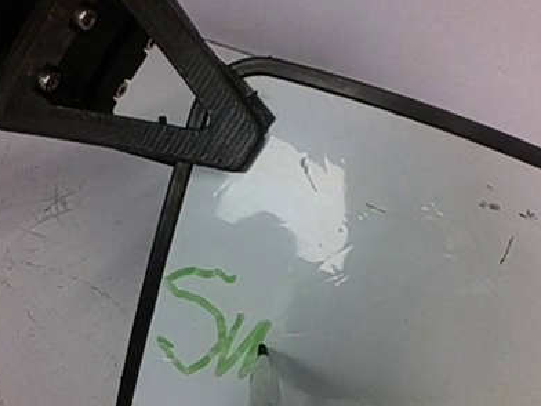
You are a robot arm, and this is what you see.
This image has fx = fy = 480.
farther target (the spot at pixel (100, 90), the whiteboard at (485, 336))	The spot at pixel (100, 90).
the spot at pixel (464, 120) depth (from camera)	12.6 cm.
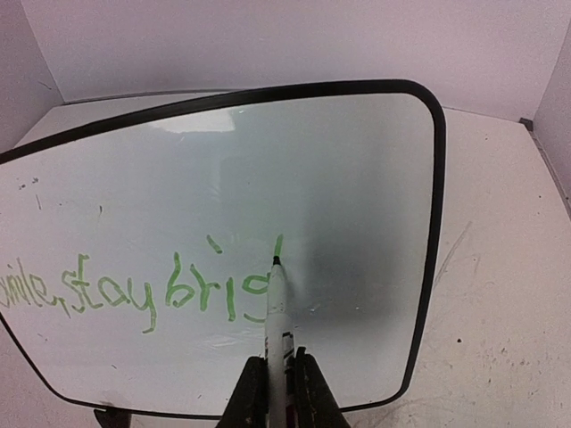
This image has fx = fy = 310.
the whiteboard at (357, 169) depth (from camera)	12.3 cm.
